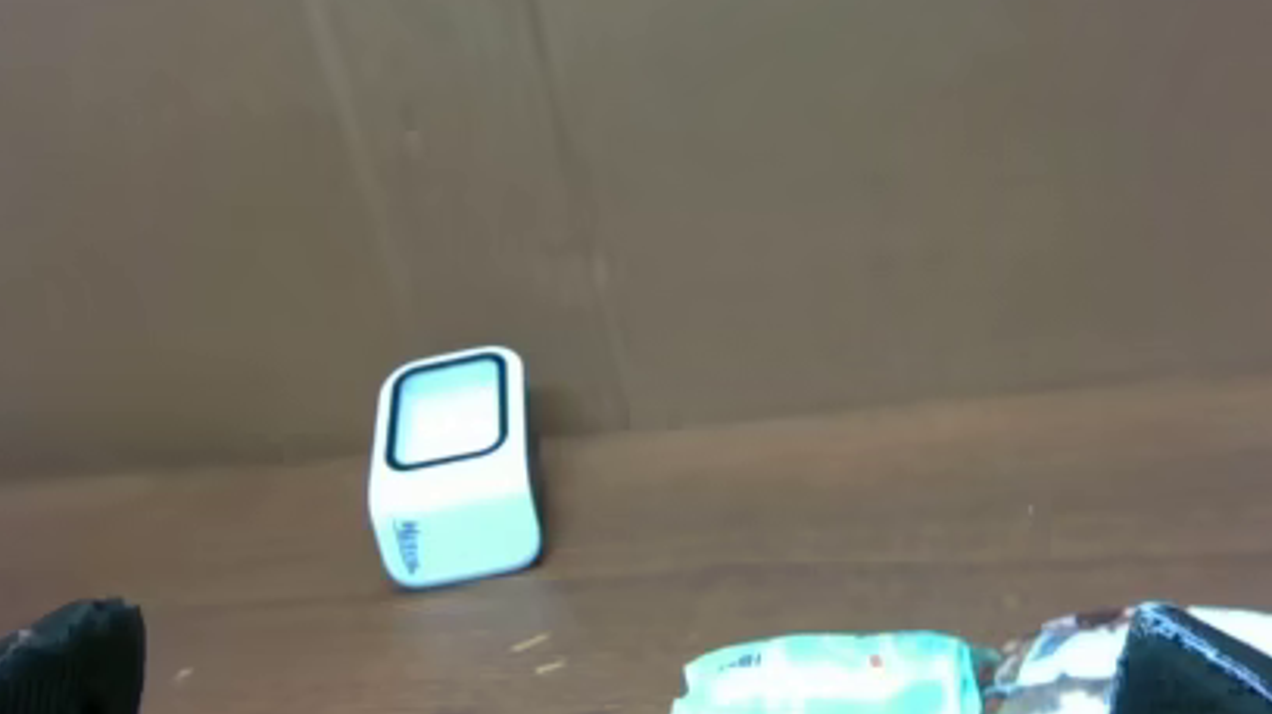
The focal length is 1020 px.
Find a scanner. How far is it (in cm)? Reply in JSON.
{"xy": [456, 466], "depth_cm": 56.2}
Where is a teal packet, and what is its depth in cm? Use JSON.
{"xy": [833, 712], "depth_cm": 39.0}
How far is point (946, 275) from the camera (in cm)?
61.2
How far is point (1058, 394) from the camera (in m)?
0.617
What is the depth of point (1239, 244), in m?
0.569
